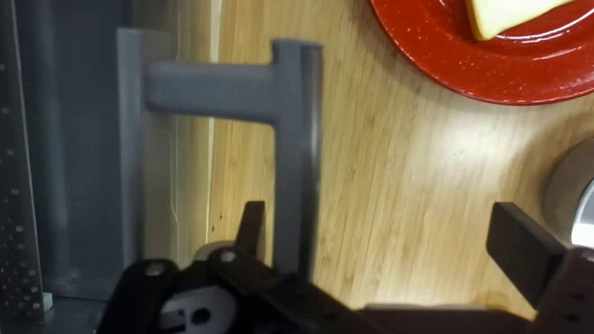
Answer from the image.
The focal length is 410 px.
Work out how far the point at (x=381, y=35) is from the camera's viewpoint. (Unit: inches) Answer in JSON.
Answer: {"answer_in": 12.7}
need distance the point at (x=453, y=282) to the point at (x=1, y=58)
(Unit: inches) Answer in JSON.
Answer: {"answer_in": 15.1}
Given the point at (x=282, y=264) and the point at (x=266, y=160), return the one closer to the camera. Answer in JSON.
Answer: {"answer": "point at (x=282, y=264)"}
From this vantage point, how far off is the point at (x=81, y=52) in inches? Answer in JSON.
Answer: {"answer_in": 11.7}
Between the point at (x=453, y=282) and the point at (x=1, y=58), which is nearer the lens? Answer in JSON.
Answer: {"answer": "point at (x=1, y=58)"}
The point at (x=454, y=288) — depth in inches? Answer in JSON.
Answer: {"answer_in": 14.6}
